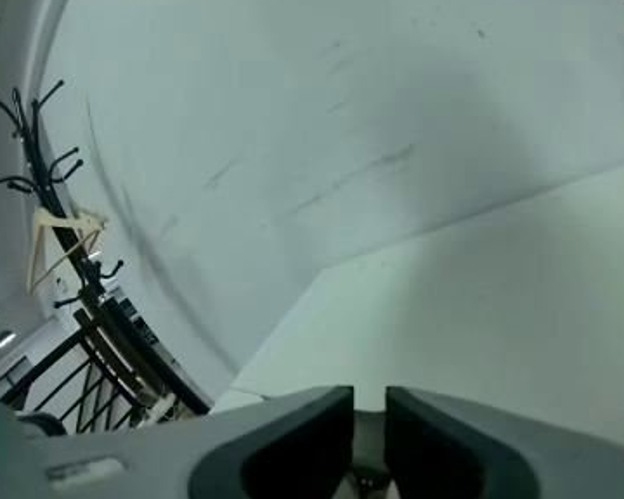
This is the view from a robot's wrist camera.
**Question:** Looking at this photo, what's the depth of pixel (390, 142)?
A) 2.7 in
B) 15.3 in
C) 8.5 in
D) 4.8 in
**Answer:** B)

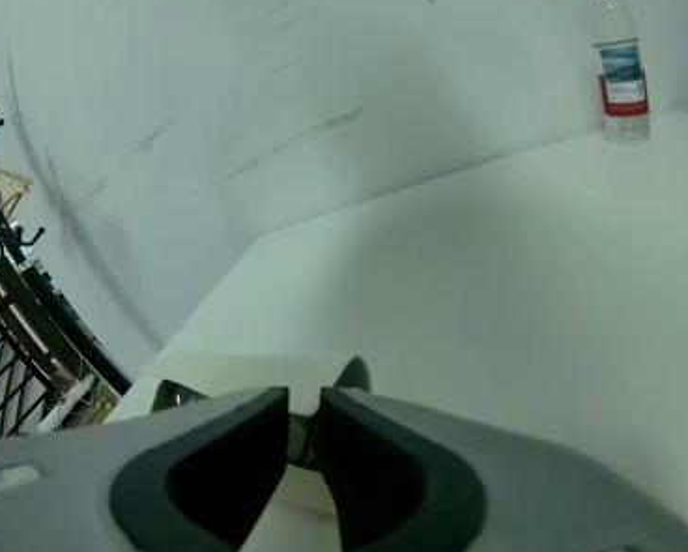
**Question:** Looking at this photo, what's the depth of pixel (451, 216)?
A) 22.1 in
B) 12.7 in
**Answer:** B)

